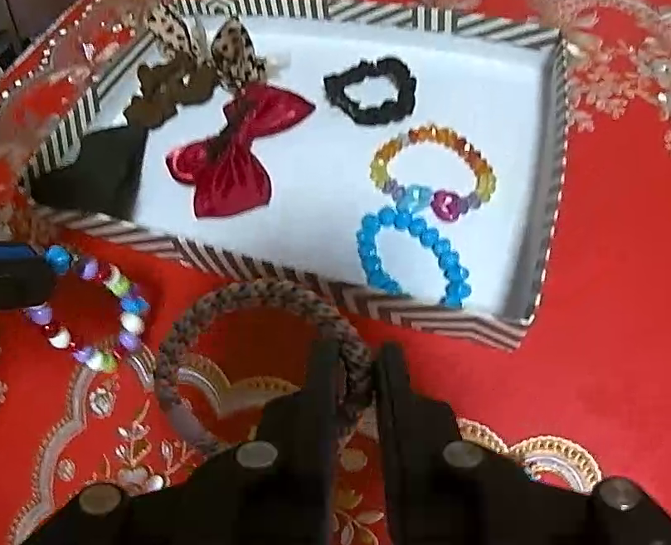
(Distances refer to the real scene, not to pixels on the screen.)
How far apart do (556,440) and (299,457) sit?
6.87 inches

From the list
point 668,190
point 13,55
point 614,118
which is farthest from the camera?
point 13,55

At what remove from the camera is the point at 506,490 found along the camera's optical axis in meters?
0.071

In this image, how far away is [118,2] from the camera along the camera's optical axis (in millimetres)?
491

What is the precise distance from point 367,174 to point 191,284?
4.81 inches

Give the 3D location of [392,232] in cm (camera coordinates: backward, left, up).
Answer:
(-27.7, -3.1, 2.2)

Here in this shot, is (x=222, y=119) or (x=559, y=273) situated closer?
(x=559, y=273)

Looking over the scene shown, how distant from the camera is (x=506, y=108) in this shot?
0.314 meters

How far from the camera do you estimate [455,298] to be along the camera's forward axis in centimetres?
24.7

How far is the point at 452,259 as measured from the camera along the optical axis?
255mm

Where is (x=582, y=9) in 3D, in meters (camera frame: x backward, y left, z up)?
(-0.371, -0.223, 0.232)

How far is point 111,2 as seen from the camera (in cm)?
49.4

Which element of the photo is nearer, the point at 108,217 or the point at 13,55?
the point at 108,217

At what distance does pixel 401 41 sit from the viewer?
0.355 metres

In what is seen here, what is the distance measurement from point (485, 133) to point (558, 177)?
3.05 inches

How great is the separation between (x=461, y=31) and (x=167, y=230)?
248 mm

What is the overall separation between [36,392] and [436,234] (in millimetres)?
248

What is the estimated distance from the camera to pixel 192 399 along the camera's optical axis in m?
0.245

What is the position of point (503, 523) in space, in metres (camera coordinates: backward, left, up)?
(-0.063, -0.023, -0.036)

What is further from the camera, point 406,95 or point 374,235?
point 406,95

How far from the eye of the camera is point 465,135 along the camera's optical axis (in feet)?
1.005

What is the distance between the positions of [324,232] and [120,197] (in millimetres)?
124

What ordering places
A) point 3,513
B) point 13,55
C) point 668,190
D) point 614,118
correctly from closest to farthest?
point 3,513, point 668,190, point 614,118, point 13,55
